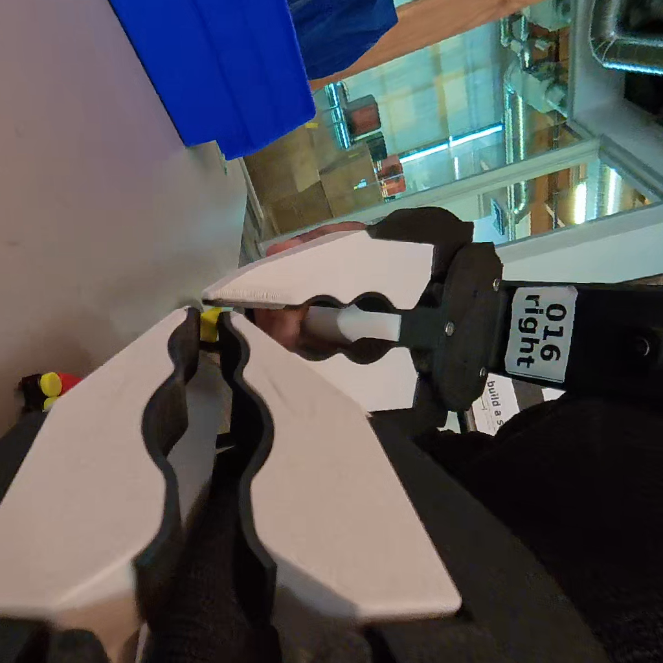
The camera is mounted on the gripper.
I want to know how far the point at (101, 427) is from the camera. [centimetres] approx. 8.5 centimetres
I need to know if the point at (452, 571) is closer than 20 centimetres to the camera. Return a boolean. true
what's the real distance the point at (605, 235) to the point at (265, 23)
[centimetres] approx. 319.6 centimetres
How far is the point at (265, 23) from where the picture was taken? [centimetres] approx. 33.5 centimetres
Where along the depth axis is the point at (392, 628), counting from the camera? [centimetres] approx. 6.3 centimetres
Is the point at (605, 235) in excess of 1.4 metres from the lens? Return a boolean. true
